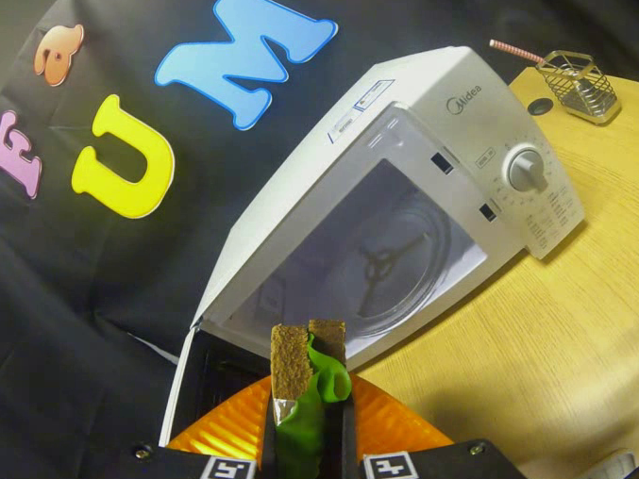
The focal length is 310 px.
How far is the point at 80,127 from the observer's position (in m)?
0.596

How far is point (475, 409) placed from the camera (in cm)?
23.5

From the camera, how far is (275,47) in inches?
20.62

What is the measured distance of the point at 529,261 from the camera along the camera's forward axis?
28.9cm

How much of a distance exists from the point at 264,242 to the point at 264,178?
0.463 m

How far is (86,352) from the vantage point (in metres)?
0.714

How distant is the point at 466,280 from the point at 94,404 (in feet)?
3.352

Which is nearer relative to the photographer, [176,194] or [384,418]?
[384,418]

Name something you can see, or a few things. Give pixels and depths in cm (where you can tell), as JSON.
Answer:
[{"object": "wooden counter", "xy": [622, 300]}, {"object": "wire holder", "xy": [579, 85]}, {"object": "orange plate", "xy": [395, 428], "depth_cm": 8.4}, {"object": "white microwave", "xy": [415, 188]}]

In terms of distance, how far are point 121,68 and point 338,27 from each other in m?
0.521

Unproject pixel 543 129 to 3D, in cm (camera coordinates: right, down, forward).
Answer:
(34.8, -20.2, 35.8)

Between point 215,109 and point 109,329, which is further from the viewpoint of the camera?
point 109,329

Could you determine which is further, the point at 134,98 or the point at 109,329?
the point at 109,329

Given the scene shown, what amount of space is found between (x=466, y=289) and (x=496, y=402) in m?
0.152

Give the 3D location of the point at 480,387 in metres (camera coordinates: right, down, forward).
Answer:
(0.167, 0.169, 0.249)

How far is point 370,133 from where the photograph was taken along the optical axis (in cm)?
21.8

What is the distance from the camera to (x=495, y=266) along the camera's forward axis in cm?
30.0

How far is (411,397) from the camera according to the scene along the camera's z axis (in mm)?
309
